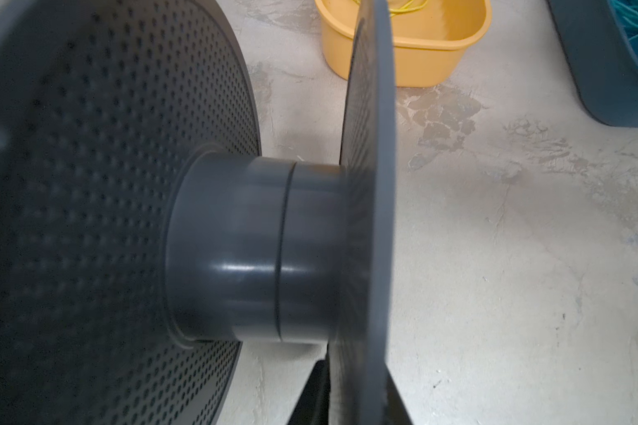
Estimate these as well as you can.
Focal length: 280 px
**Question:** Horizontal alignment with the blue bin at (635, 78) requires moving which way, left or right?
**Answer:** right

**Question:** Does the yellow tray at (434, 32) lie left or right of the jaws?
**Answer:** right

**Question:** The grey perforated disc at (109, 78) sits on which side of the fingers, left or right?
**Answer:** left

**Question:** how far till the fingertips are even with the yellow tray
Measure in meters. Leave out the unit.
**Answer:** 0.319

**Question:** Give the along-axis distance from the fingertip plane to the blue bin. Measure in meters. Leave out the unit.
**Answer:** 0.227

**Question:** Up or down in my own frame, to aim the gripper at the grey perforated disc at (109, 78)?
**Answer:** up

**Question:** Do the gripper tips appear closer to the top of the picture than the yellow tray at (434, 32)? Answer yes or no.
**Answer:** No

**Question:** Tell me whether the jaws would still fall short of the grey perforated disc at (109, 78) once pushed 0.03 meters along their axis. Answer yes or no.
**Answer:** No

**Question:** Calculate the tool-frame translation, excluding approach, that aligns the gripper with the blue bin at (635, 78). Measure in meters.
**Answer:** 0.275 to the right, 0.081 up

